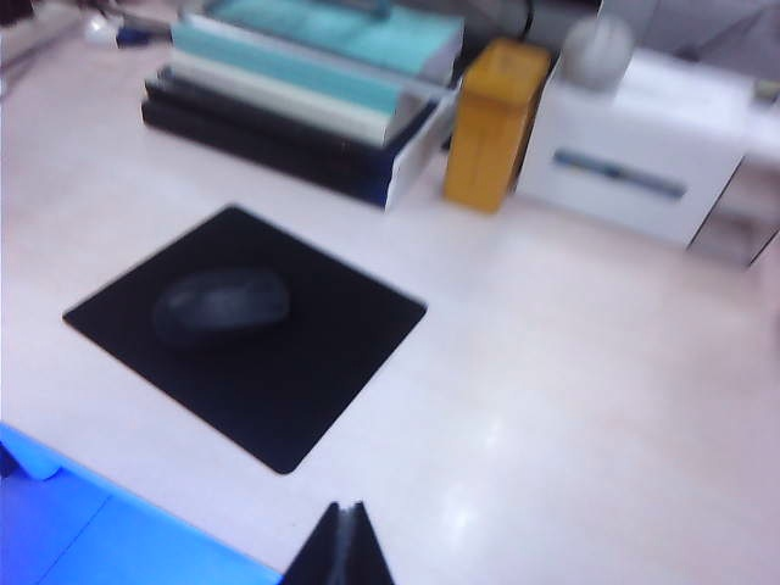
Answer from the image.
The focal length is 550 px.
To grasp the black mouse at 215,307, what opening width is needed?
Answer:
About 6 centimetres.
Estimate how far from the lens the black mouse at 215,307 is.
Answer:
40 centimetres or so.
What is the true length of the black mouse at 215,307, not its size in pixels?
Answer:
10 centimetres or so.
